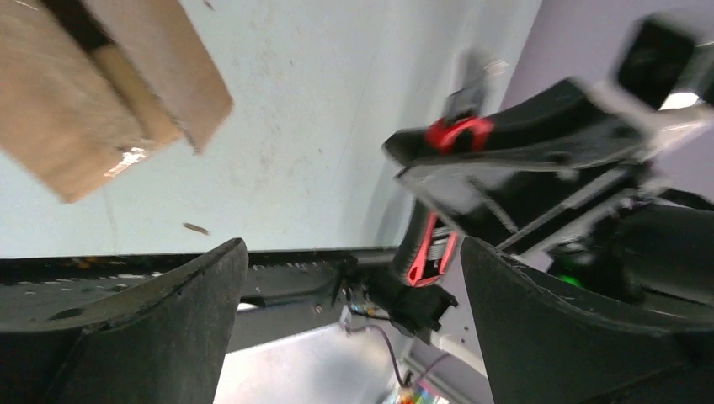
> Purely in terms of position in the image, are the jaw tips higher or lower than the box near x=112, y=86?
lower
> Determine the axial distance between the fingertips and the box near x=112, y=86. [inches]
2.6 in
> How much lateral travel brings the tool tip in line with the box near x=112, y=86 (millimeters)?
111 mm to the left
